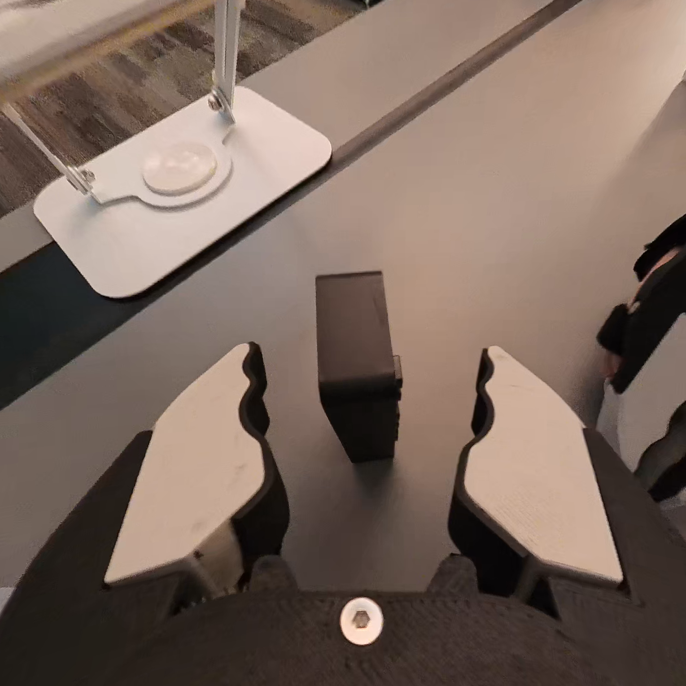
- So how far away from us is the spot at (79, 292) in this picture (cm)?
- Maybe 29.2cm.
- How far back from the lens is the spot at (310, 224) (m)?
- Estimated at 0.295m.
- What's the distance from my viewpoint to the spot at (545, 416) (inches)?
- 3.4in.
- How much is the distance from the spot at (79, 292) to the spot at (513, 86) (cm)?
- About 41.3cm.
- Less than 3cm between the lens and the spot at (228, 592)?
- No
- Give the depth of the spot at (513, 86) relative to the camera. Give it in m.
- 0.345m, roughly.
